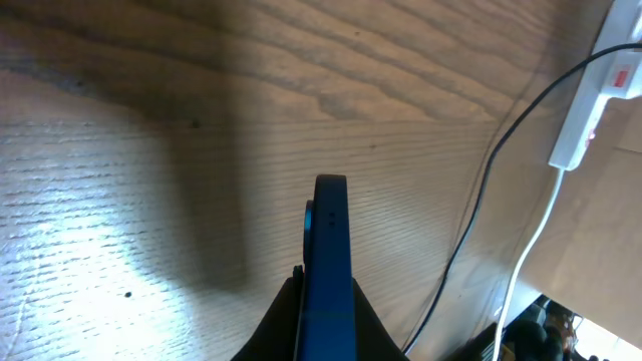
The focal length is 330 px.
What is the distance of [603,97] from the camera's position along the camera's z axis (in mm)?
397

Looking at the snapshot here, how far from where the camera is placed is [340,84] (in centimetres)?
16.8

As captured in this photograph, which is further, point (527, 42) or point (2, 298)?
point (527, 42)

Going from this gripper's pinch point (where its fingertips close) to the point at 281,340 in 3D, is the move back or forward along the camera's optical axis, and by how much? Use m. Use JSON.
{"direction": "back", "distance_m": 0.034}

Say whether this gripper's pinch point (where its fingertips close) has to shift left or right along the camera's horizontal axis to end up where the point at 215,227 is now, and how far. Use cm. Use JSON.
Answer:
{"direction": "left", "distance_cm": 5.0}

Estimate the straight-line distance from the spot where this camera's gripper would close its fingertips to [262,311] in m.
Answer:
0.115

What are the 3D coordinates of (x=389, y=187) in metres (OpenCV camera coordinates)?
(0.046, 0.005, 0.230)

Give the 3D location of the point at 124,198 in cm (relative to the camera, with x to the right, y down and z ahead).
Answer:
(-7.5, 0.7, 12.3)

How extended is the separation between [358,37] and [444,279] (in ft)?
0.938

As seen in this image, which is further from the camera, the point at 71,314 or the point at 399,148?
the point at 399,148

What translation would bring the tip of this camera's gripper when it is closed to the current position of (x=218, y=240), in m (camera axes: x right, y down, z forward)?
(-0.050, -0.005, 0.061)

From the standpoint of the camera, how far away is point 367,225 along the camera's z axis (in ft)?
0.754

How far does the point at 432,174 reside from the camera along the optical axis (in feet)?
0.857

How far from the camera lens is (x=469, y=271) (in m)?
0.407

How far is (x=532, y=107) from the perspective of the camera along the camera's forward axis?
1.076 ft

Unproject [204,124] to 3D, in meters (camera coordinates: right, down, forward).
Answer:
(-0.048, -0.023, 0.132)

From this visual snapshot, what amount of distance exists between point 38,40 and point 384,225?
211 mm

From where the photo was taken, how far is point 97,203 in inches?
4.63

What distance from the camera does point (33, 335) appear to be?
121 mm

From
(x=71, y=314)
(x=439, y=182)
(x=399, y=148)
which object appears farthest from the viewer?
(x=439, y=182)

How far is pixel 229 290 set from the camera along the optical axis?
172mm

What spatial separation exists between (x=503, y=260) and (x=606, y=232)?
1.459ft

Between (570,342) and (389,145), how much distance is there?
2.036 m

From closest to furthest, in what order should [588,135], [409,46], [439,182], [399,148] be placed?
[409,46], [399,148], [439,182], [588,135]

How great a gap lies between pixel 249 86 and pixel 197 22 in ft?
0.101

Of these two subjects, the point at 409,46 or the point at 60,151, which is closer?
the point at 60,151

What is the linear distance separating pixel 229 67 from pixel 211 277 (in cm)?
10.0
